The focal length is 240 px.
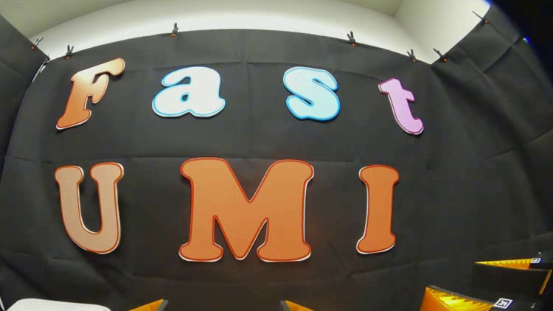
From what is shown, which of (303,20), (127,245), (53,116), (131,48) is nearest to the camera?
(127,245)

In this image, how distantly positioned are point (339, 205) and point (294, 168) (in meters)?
0.185

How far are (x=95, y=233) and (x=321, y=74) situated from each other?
3.252 ft

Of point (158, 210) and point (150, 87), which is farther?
point (150, 87)

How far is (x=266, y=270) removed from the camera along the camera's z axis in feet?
1.942

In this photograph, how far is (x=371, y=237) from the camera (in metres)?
0.661

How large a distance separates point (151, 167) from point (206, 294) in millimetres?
465

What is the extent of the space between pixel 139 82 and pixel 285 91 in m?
0.537

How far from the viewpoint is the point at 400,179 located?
73.5 centimetres

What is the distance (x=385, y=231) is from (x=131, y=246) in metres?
0.800

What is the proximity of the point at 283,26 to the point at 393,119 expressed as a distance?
2.312 ft

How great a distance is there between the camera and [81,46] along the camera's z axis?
32.78 inches

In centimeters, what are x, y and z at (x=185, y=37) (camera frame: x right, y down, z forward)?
(-35.5, -61.0, 86.6)

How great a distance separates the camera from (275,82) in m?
0.785

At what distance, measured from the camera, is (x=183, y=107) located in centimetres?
72.3

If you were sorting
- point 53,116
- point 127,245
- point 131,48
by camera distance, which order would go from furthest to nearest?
point 131,48, point 53,116, point 127,245

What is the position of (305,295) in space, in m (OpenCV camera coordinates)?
(0.111, 0.461, 0.588)

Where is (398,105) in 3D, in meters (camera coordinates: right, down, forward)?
(0.489, -0.238, 0.829)

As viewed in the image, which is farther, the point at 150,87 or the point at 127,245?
the point at 150,87

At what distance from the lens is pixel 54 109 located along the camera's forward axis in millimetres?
649

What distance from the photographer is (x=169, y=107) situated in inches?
28.24

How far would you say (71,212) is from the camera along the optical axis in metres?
0.539

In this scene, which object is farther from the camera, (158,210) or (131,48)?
(131,48)
